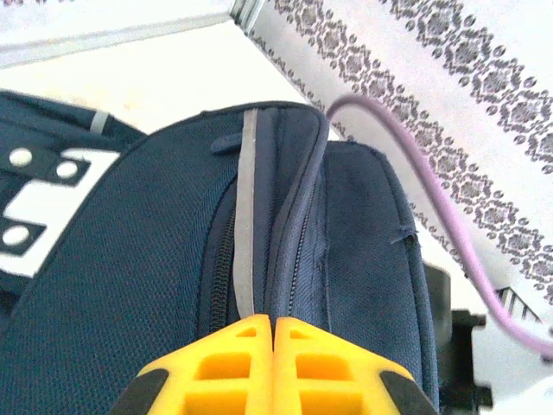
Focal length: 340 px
Query: What is the distance between the camera and the spot at pixel (394, 268)?
Result: Around 12.0 cm
Query: From this vantage point, how far off is the spot at pixel (436, 76)?
Result: Around 52.8 cm
Query: How far off is the spot at pixel (416, 70) from whoever took this picture?
Result: Around 54.3 cm
